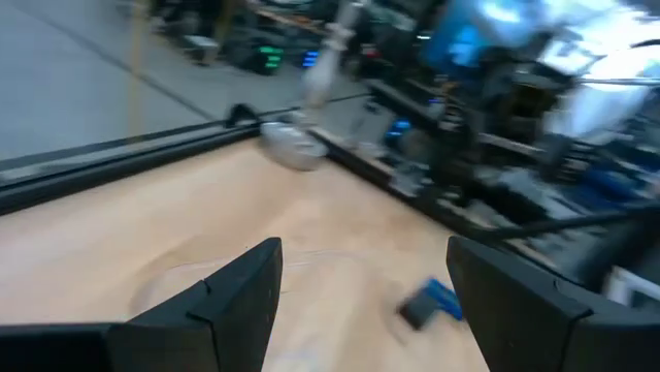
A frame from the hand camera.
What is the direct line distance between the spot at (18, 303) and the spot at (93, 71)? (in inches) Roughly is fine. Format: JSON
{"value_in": 116}
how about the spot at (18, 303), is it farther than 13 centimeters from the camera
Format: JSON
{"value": true}
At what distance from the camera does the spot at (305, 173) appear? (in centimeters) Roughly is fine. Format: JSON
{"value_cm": 62}
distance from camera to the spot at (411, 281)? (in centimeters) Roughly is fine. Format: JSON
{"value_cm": 47}
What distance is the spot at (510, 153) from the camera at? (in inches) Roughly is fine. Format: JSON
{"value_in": 17}
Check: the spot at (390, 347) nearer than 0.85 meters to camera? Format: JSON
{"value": true}
